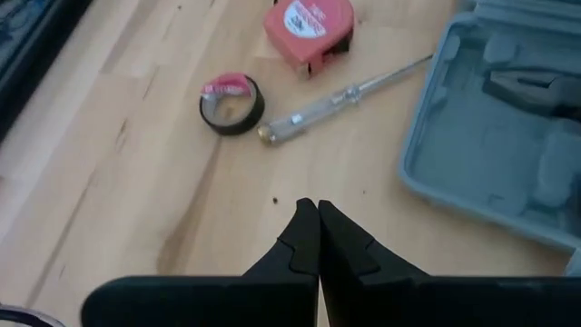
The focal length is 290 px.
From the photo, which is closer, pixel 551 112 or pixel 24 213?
pixel 551 112

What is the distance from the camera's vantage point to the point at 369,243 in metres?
0.072

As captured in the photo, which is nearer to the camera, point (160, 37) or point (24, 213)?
point (24, 213)

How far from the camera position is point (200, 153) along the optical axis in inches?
7.82

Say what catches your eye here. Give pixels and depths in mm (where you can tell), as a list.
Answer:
- clear-handled screwdriver [345, 94]
- black tape roll [231, 103]: 209 mm
- red tape measure [309, 26]: 199 mm

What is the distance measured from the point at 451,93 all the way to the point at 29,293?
0.291m

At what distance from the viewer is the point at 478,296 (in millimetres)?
35

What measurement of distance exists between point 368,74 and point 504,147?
94mm

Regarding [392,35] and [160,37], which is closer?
[392,35]

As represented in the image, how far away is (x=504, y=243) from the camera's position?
152 mm

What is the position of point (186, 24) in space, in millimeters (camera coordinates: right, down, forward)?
(-90, -120, 247)

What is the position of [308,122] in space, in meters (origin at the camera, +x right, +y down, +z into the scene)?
(0.010, -0.029, 0.193)

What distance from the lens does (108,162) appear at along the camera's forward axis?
0.208 m

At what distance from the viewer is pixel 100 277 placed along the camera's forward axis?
17.8cm

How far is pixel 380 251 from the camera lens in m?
0.068

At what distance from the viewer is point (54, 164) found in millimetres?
214

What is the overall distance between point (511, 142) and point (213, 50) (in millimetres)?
213

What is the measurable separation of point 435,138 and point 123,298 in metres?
0.178
